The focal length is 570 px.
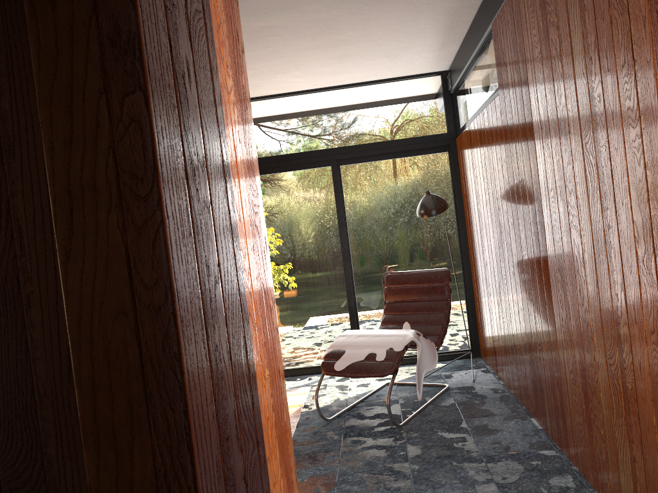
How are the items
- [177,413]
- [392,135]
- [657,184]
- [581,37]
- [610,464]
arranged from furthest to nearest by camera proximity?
[392,135] > [610,464] > [581,37] > [657,184] > [177,413]

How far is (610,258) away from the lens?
2059 millimetres

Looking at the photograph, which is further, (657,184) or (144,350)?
(657,184)

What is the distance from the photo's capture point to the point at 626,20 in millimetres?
1734

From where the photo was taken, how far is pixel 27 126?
1373mm

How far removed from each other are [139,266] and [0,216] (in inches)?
33.2

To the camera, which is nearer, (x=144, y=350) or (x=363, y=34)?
(x=144, y=350)

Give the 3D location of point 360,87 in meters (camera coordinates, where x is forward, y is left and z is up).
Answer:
(5.12, -0.29, 1.43)

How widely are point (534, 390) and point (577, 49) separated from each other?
204 cm

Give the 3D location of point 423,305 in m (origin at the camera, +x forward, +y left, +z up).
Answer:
(4.52, -0.75, -0.47)

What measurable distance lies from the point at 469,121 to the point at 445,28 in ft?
2.60

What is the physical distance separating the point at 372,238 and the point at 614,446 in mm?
3171

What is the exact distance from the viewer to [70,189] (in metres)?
0.76

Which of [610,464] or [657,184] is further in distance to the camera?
[610,464]

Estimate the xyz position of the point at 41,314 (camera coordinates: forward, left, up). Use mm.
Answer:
(1387, 700, -165)

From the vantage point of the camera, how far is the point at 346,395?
444 cm

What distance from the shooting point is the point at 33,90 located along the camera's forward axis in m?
1.37

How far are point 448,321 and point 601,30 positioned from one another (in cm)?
277

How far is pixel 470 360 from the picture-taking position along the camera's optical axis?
16.5 ft

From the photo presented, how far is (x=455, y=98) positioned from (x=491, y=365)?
7.58ft

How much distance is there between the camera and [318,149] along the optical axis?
5166mm

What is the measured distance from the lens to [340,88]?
513 cm

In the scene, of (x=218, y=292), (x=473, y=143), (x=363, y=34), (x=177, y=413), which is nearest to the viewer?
(x=177, y=413)
